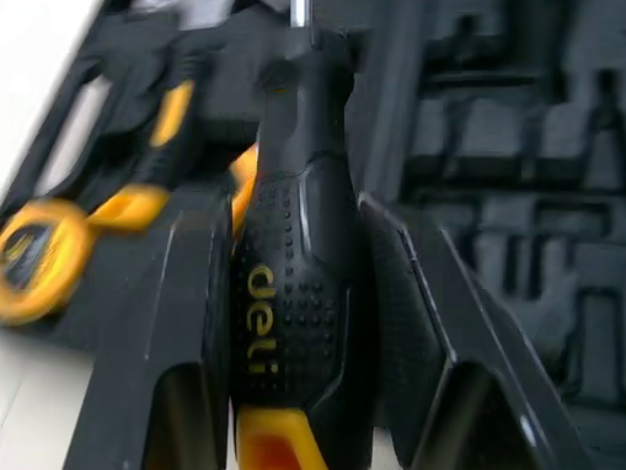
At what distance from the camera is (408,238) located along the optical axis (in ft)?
0.235

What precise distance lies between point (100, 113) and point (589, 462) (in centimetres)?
25.6

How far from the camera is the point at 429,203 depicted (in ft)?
0.607

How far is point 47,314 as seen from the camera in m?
0.198

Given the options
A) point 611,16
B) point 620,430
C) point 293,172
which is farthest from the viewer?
point 611,16

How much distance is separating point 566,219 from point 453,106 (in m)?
0.060

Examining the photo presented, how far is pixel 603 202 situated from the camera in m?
0.171

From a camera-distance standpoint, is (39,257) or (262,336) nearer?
(262,336)

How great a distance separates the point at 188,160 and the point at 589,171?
0.164 m

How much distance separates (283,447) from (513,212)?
13.7 centimetres

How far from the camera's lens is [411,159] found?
187 mm

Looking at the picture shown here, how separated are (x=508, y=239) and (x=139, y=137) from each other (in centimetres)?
17.3

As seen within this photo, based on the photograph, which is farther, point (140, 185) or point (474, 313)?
point (140, 185)

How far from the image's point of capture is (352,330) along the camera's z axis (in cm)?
7.4

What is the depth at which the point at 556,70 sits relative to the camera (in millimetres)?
190

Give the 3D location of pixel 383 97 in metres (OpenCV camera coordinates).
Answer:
(0.028, -0.056, 0.197)

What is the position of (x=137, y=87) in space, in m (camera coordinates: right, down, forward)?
(-0.092, -0.077, 0.248)

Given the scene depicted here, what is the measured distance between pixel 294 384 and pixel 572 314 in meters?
0.123

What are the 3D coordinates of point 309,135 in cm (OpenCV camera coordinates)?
(-0.1, -1.8, 8.9)

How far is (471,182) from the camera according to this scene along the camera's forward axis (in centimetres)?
18.3

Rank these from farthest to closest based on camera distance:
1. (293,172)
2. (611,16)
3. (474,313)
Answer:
(611,16)
(293,172)
(474,313)

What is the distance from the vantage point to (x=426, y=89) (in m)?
0.201
